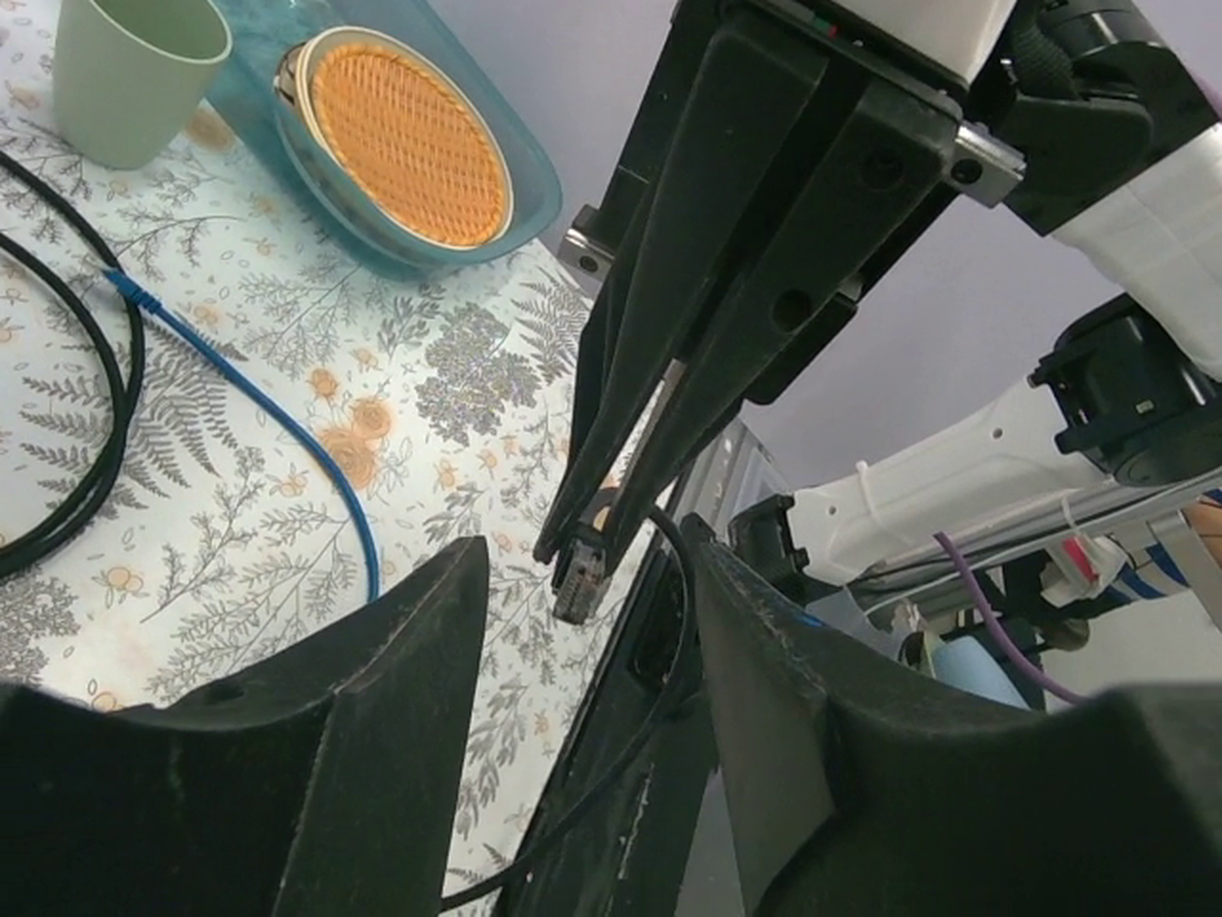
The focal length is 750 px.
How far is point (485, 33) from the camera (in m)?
0.711
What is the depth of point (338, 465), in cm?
48.3
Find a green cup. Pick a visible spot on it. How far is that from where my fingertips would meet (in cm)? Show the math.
Where the fingertips would meet: at (589, 556), depth ≈ 14.9 cm
Green cup: at (134, 73), depth ≈ 40.2 cm
Ahead = object depth − fingertip depth = 40.2 − 14.9 = 25.3 cm
Right of the fingertips ≈ -24.9 cm
Down from the fingertips ≈ -23.1 cm
Straight-line distance = √(ahead² + right² + down²) = √(25.3² + (-24.9)² + (-23.1)²) = 42.4 cm
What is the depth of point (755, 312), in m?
0.162
